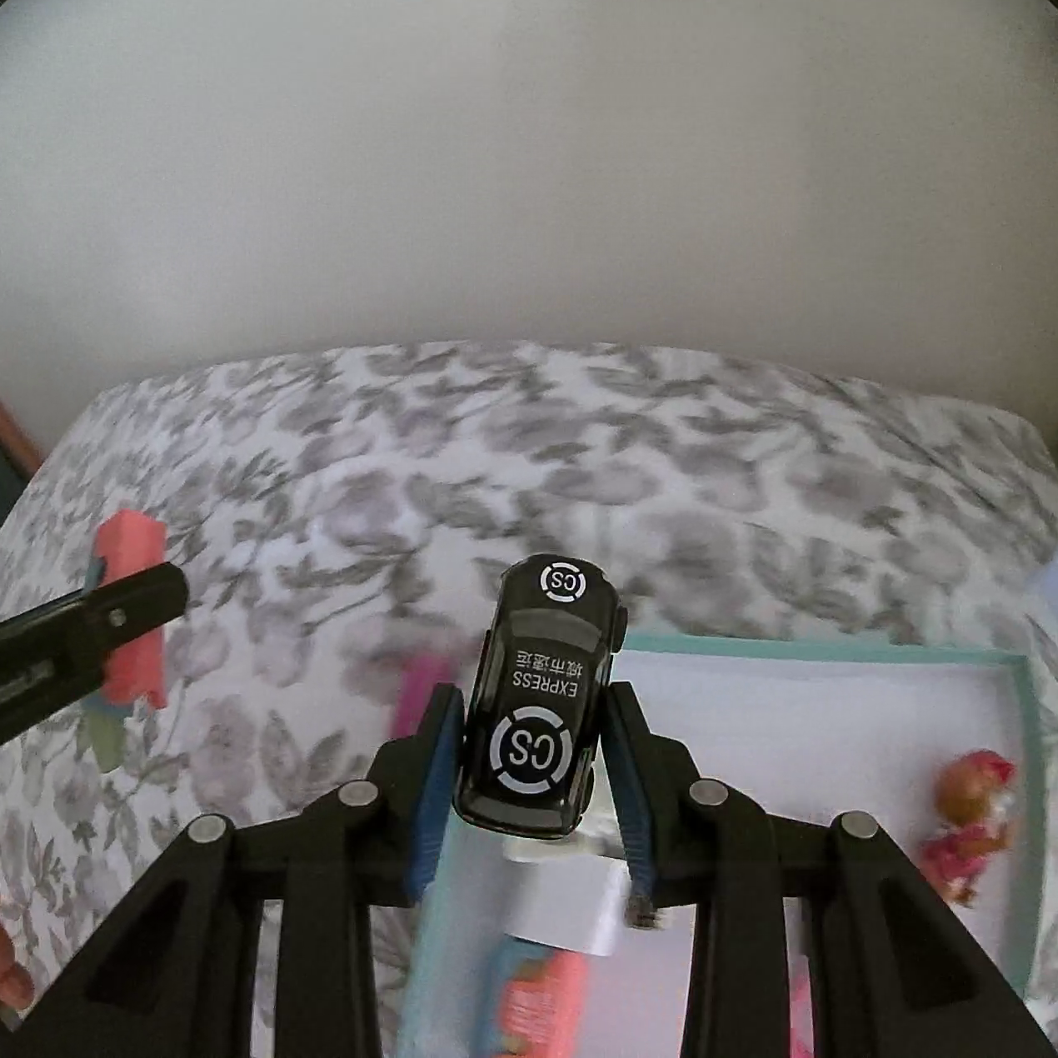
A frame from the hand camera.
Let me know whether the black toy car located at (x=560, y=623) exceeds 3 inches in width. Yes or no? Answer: No
